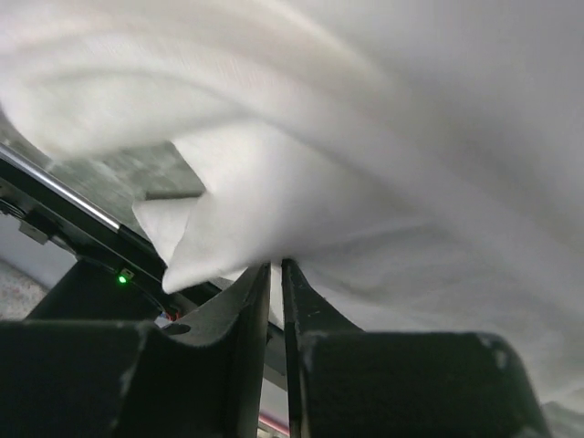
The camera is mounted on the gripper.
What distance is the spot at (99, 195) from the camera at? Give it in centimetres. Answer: Depth: 18.5 cm.
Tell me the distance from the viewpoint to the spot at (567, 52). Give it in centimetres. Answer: It's about 6.2 cm away.
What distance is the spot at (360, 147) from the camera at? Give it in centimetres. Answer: Its depth is about 9.2 cm.
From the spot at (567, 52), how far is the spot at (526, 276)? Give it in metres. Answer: Estimated: 0.067 m.
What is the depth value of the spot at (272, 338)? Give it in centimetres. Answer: Its depth is about 22.4 cm.
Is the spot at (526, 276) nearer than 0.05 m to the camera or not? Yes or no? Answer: No
